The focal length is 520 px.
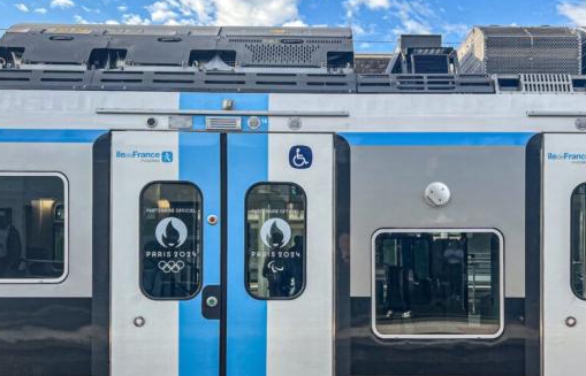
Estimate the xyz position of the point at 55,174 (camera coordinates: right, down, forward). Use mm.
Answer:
(-1768, -103, 3960)

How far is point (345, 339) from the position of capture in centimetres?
384

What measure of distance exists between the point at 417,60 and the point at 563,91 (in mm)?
1238

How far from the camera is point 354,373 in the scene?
12.6ft

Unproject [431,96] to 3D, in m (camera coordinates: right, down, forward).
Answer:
(1.07, -0.72, 3.98)

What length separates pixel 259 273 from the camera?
3893 millimetres

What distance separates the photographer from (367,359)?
3.85 metres

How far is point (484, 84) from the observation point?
4110 millimetres

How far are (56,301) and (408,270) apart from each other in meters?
2.62

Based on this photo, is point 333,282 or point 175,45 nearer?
point 333,282

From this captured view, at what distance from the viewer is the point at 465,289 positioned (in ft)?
12.5

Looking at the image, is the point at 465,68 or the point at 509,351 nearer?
the point at 509,351

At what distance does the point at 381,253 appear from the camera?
3.85 meters

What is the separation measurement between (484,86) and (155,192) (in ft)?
8.88

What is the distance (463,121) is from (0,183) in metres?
3.51

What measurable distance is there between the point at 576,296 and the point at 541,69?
197cm

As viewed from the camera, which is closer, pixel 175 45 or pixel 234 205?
pixel 234 205

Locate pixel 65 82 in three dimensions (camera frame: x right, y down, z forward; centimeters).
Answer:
(-179, -83, 417)

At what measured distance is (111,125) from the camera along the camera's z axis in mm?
3990

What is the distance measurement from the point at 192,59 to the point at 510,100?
271 centimetres

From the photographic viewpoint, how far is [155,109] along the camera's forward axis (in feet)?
13.1
